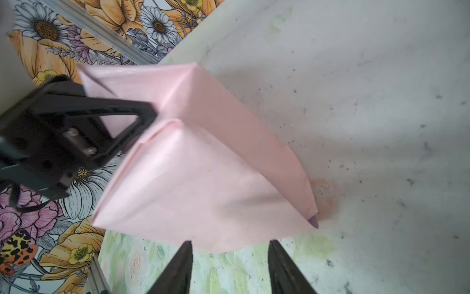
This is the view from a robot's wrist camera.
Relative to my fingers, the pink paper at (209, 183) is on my left.
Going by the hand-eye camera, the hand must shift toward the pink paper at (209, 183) up.
